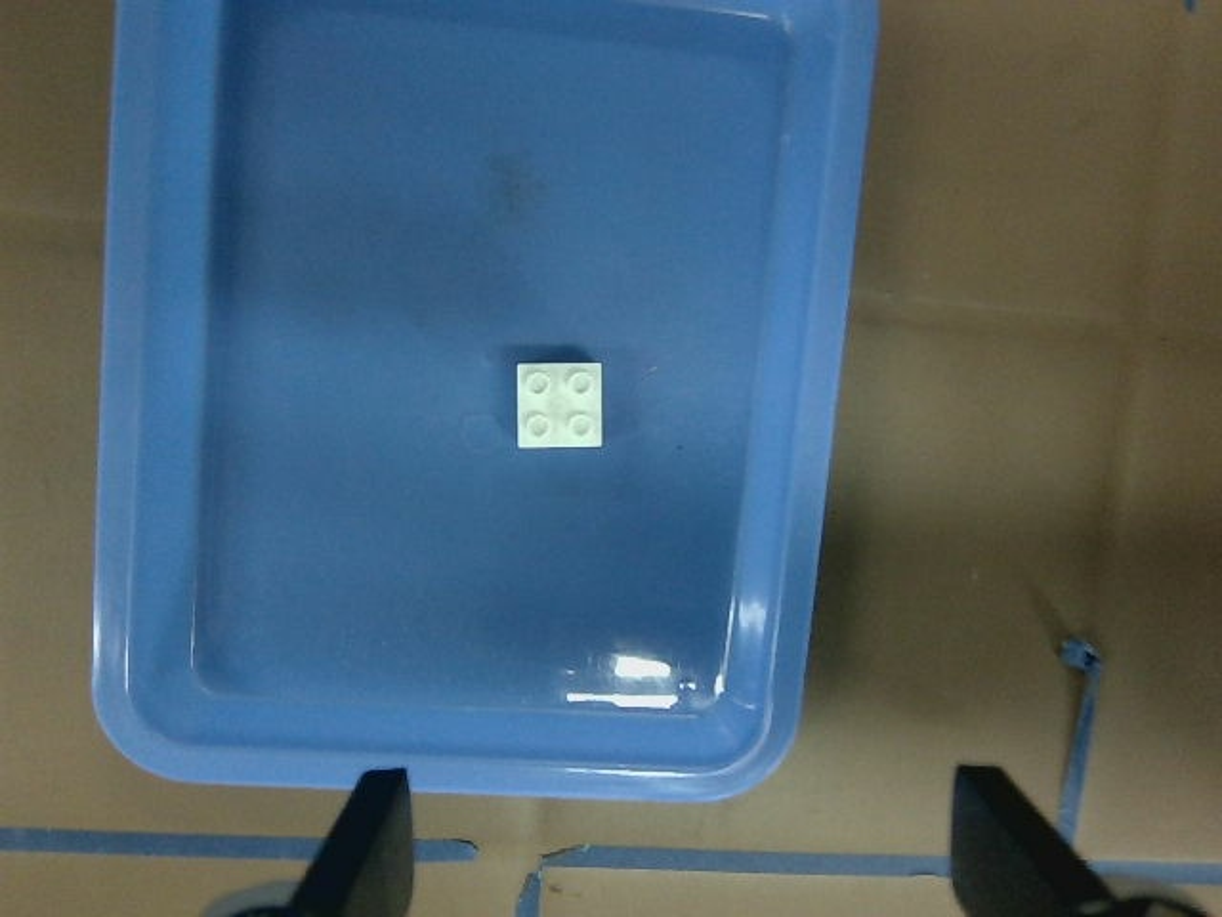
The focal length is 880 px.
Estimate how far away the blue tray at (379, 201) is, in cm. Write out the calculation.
Actual size ≈ 28.5 cm
Opposite edges: (103, 375), (832, 402)
Size in pixels = √((832 - 103)² + (402 - 375)²) = 729 px
Distance from the camera = focal length × actual size / size in pixels = 880 × 28.5 / 729 = 34.4 cm
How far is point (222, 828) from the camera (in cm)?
39.6
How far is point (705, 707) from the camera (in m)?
0.393
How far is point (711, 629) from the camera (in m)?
0.403
